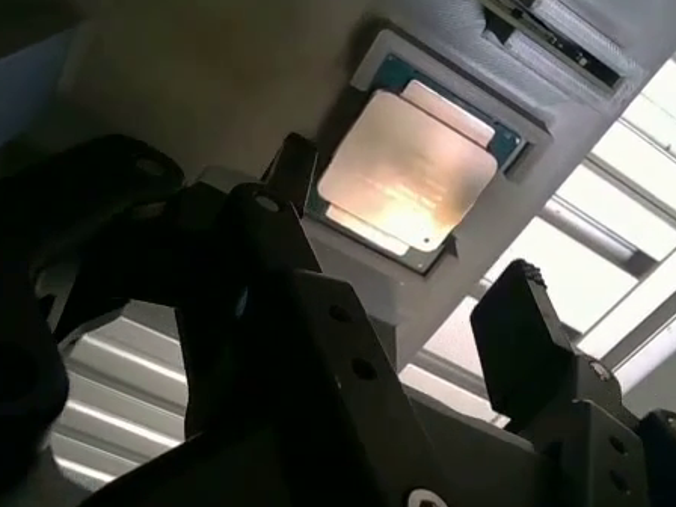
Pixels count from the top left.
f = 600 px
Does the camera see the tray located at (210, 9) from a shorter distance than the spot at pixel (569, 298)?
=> Yes.
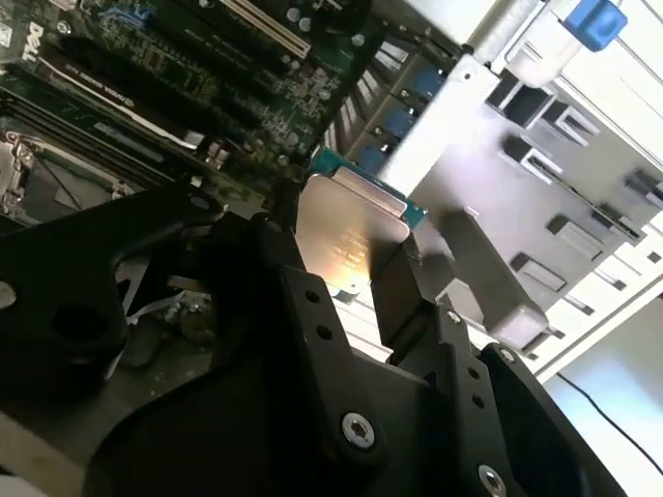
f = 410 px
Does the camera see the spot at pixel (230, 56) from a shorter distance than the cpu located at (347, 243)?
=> No.
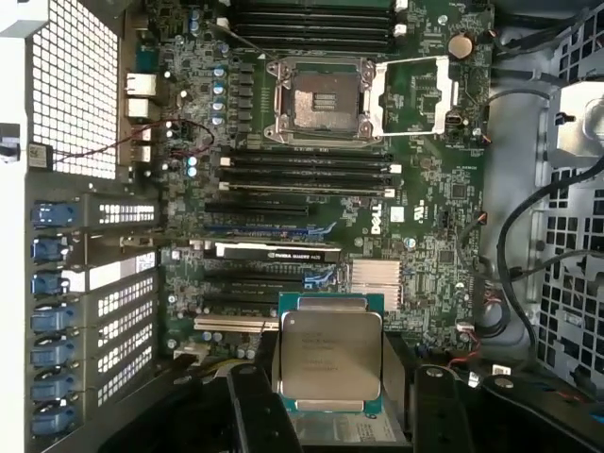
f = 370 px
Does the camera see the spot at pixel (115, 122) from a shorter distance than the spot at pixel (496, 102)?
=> Yes.
